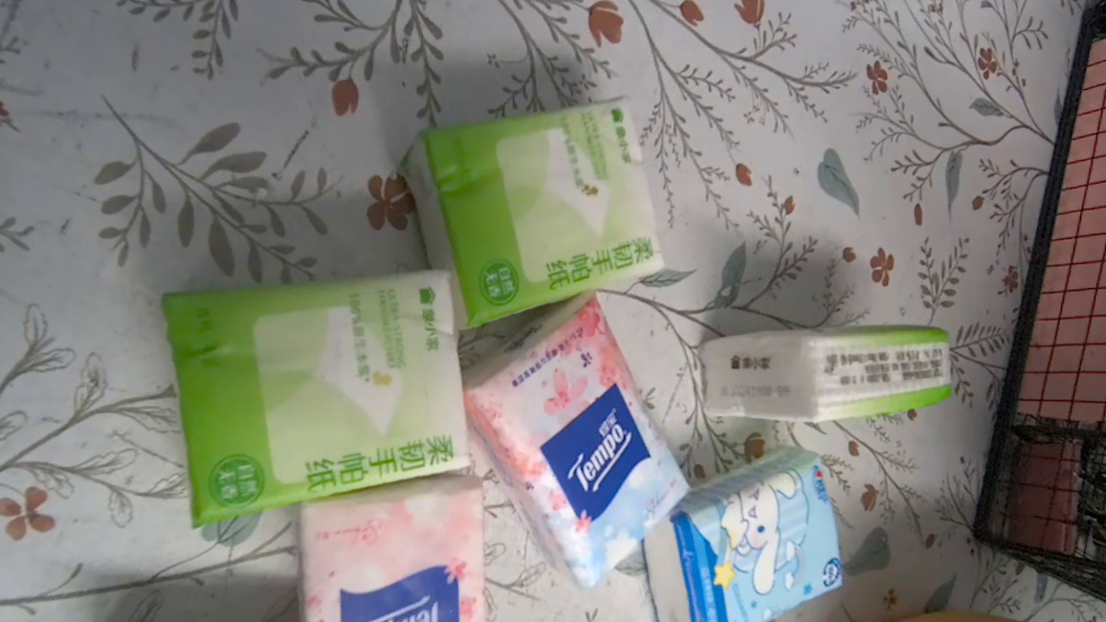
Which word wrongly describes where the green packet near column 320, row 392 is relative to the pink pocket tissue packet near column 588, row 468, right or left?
right
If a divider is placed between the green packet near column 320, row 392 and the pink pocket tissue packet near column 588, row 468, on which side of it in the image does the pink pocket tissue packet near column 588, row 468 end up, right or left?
right
